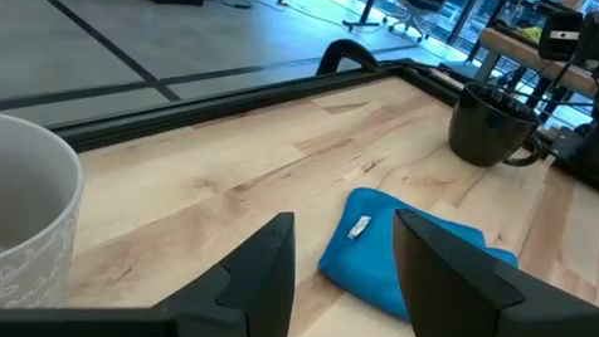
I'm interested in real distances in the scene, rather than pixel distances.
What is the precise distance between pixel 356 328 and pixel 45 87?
6.829ft

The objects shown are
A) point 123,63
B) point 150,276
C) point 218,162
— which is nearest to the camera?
point 150,276

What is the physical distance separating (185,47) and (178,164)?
2.653 metres

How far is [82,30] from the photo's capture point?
8.159 ft

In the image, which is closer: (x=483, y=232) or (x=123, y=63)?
(x=483, y=232)

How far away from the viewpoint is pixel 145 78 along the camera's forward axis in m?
2.267

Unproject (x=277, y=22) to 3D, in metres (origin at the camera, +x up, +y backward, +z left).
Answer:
(1.453, -3.997, 0.219)

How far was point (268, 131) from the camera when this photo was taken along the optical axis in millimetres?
467

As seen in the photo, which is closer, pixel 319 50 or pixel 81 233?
pixel 81 233

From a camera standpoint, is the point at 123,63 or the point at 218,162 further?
the point at 123,63

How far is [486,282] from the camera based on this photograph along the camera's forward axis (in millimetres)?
66

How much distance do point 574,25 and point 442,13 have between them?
4495 mm

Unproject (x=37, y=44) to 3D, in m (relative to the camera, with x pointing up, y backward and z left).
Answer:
(0.671, -2.184, 1.419)

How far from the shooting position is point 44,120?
66.97 inches

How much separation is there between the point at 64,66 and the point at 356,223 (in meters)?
2.229

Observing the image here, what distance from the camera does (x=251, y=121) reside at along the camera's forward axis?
472 millimetres

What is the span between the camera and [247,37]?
11.028 feet

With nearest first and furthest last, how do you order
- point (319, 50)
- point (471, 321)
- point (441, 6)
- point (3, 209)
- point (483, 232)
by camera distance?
point (471, 321) → point (3, 209) → point (483, 232) → point (319, 50) → point (441, 6)

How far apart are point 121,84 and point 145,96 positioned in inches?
5.50

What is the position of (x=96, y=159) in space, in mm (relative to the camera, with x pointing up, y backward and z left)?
(8, -338, 168)

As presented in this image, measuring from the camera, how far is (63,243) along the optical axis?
175 millimetres

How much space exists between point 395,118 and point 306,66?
2.729 m

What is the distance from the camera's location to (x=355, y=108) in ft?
1.981
